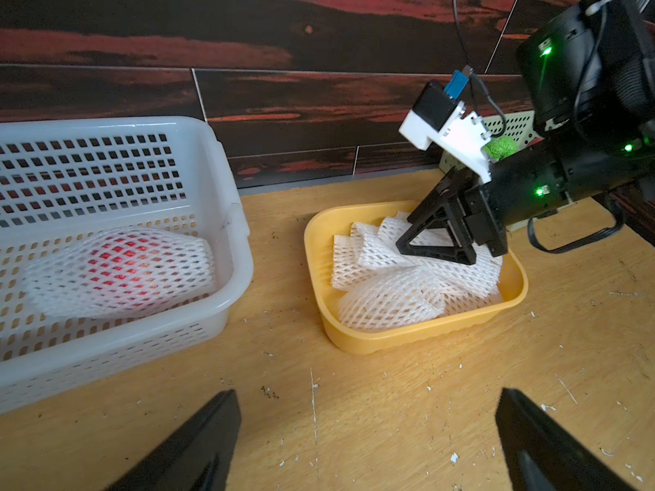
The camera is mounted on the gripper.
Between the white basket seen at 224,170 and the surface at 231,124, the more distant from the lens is the surface at 231,124.
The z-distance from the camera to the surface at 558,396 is 269mm.
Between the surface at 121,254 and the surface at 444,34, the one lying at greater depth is the surface at 444,34.
